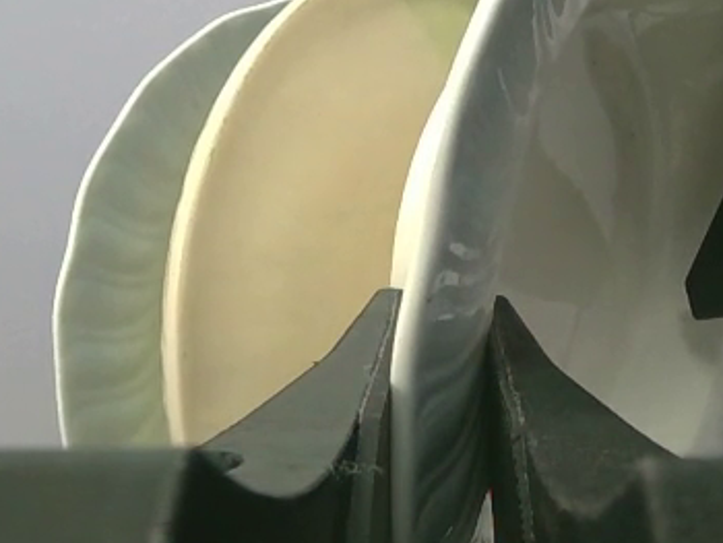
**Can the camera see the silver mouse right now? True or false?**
false

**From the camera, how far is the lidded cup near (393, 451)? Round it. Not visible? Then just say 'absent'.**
absent

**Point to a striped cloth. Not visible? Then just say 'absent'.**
absent

